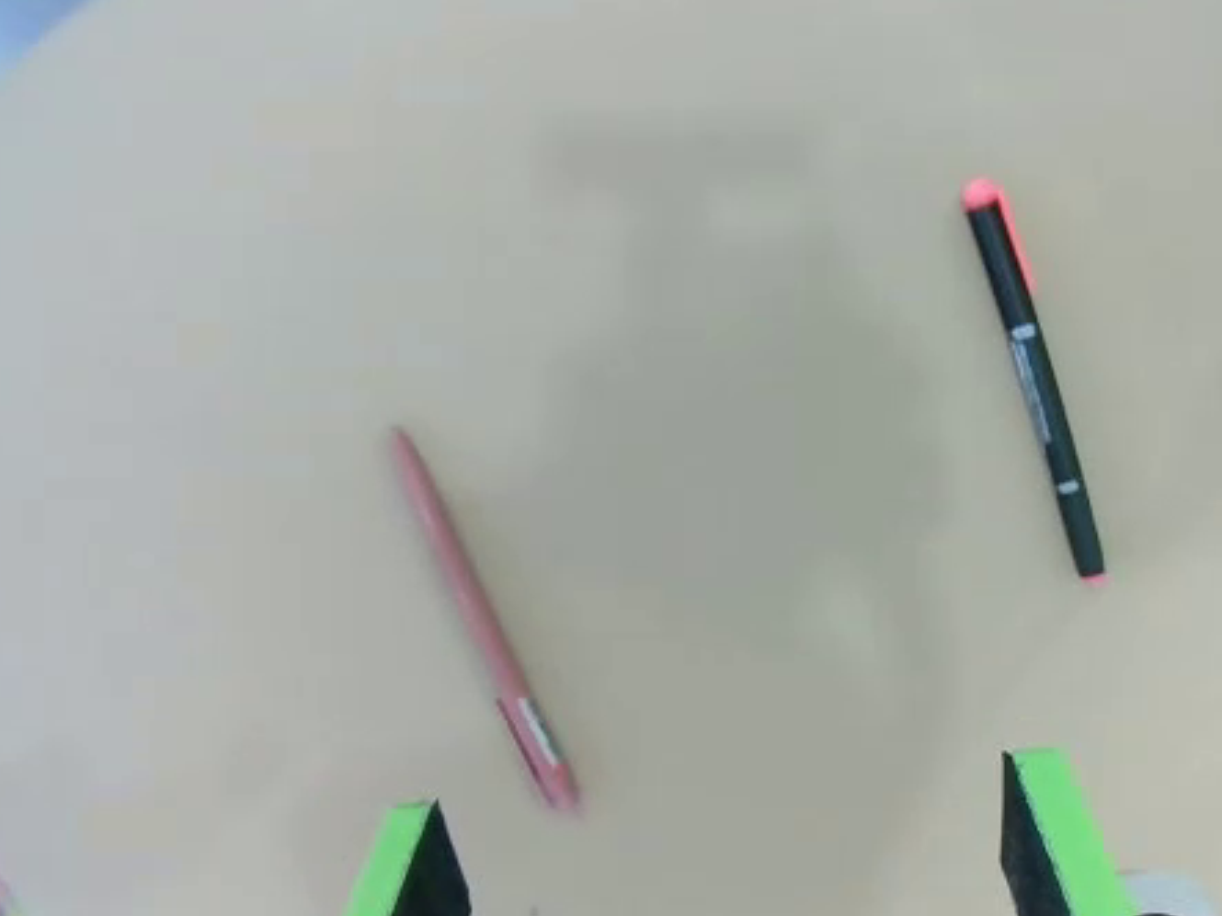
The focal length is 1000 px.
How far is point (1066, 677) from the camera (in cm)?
33.0
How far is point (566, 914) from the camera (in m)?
0.35
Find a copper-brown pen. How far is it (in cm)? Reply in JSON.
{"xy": [481, 627], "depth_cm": 32.4}
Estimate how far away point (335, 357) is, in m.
0.31
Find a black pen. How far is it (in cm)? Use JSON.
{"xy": [1035, 376], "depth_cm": 30.1}
